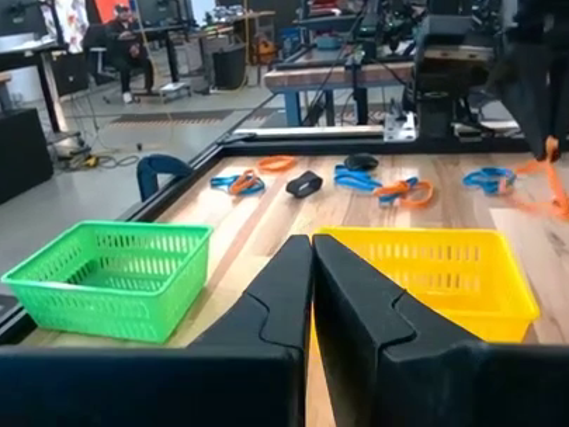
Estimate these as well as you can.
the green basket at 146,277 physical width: 162 mm.
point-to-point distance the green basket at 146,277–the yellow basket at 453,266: 287 mm.
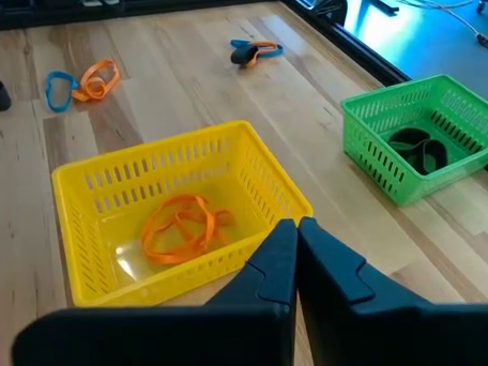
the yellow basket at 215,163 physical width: 151 mm.
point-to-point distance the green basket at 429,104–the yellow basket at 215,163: 263 mm.
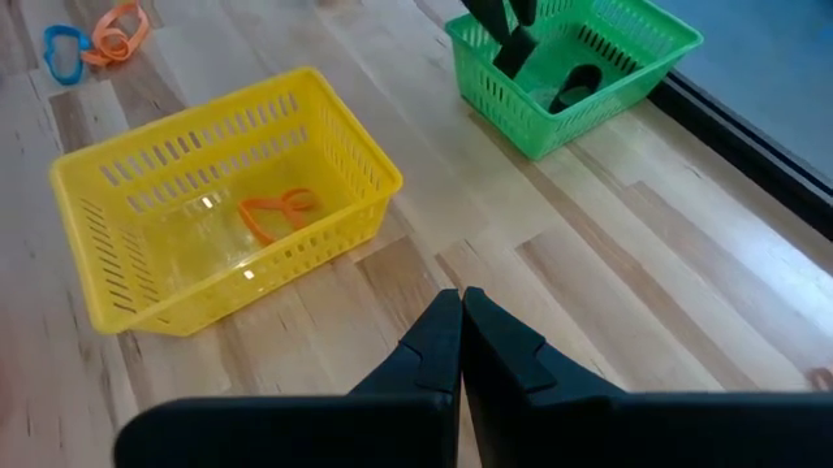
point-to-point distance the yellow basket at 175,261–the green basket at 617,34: 364 mm.
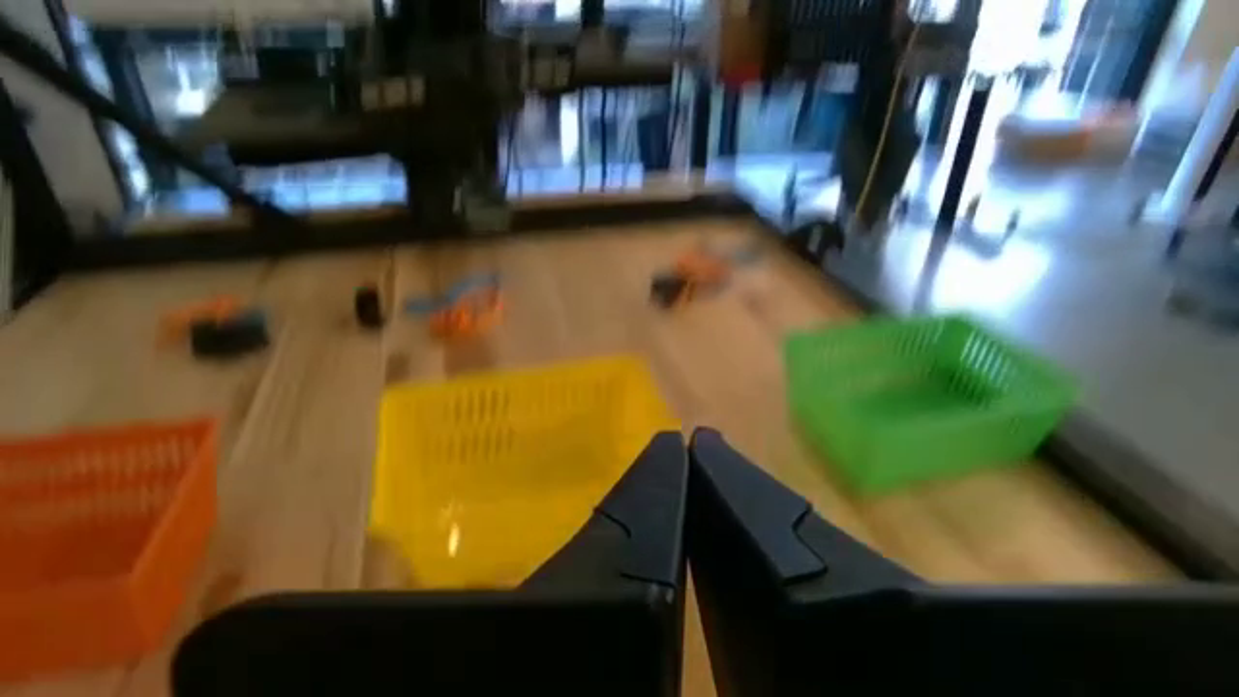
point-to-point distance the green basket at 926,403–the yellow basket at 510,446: 289 mm.
